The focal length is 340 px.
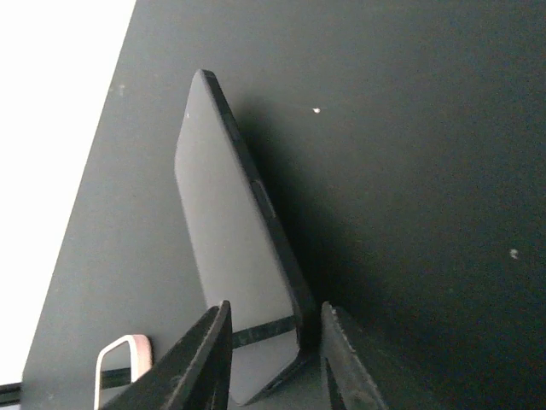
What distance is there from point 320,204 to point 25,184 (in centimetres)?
50.2

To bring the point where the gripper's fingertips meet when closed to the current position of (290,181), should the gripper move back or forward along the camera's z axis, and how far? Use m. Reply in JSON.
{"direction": "forward", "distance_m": 0.038}

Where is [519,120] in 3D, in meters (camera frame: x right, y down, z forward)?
(0.057, -0.020, 0.077)

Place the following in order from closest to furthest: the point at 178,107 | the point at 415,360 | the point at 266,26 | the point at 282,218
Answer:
1. the point at 415,360
2. the point at 282,218
3. the point at 266,26
4. the point at 178,107

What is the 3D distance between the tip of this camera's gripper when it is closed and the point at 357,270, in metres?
0.030

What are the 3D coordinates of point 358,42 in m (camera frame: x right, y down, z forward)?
(0.030, -0.058, 0.117)

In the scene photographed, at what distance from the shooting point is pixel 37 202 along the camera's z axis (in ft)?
1.595

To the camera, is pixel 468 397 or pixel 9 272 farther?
pixel 9 272

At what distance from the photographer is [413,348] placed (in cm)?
8.7

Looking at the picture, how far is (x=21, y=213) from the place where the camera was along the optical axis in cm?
48.4

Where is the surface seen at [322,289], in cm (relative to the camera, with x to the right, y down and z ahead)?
(1.6, 2.8, 11.4)

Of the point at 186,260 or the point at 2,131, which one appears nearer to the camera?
the point at 186,260

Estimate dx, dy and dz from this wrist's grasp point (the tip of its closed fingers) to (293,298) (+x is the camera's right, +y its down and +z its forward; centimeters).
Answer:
(0.5, -0.7, 0.1)

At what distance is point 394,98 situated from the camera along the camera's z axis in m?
0.103

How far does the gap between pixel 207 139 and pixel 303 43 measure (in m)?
0.059

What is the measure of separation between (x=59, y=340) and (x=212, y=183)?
1.392 feet

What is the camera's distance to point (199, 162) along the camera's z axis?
0.169 meters

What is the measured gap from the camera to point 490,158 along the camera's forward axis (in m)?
0.080

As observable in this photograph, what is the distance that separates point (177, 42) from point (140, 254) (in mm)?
164

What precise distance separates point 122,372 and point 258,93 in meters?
0.204

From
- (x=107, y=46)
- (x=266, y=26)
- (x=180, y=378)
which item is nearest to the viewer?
(x=180, y=378)

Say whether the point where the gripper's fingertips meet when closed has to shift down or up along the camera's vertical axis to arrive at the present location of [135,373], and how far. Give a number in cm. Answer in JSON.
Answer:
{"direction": "down", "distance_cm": 6.7}

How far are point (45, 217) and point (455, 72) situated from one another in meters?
0.577

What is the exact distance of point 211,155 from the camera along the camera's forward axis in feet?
0.504

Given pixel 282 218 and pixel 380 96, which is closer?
pixel 380 96

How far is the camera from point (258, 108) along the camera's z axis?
0.159 m

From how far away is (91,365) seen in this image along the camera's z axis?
307 millimetres
